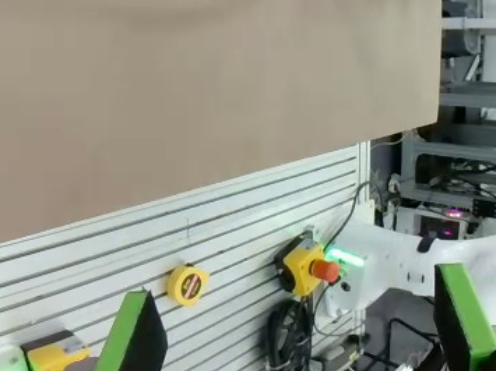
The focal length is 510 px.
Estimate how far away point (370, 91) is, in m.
0.840
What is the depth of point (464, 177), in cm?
291.2
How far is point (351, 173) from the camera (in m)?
1.088
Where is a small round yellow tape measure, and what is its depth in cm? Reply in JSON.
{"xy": [186, 281], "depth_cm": 72.5}
